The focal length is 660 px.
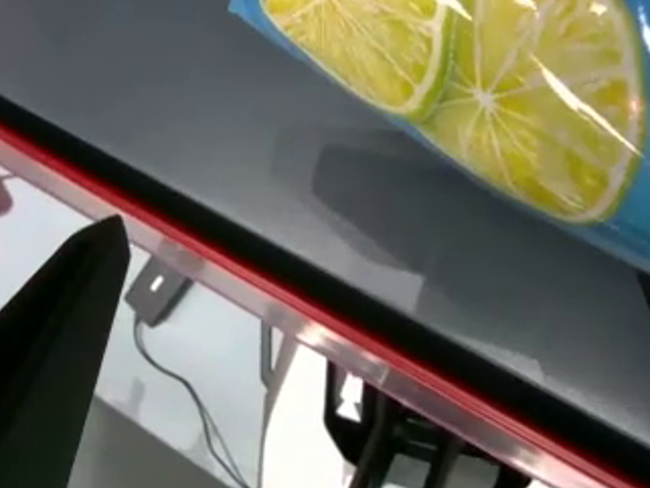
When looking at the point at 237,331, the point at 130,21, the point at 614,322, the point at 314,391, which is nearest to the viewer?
the point at 614,322

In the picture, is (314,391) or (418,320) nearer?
(418,320)

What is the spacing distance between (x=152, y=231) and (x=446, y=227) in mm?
81

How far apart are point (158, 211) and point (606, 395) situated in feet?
0.396

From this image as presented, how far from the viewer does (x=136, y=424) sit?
5.015 feet

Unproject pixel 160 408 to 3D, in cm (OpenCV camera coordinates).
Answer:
(-37.7, 37.3, 147.9)

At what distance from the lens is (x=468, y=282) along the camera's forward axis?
0.143 metres

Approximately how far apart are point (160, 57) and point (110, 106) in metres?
0.021

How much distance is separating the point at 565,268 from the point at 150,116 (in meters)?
0.108

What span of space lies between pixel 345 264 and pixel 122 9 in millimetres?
86

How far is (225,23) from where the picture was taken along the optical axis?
155 millimetres

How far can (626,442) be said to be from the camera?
0.139 meters

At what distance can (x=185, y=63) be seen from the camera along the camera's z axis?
6.40 inches

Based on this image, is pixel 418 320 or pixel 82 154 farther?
pixel 82 154

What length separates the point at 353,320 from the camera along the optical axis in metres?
0.162

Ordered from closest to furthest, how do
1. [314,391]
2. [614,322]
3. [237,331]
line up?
[614,322]
[314,391]
[237,331]

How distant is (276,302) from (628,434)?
0.283 ft

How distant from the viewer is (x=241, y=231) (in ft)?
0.552

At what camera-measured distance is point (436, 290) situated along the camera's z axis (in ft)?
0.483

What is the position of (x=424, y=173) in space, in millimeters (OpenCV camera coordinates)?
(21, -15, 143)

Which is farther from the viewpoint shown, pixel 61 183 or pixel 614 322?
pixel 61 183

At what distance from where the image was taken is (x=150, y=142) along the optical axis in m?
0.171

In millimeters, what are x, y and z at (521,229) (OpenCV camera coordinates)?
(41, -3, 137)
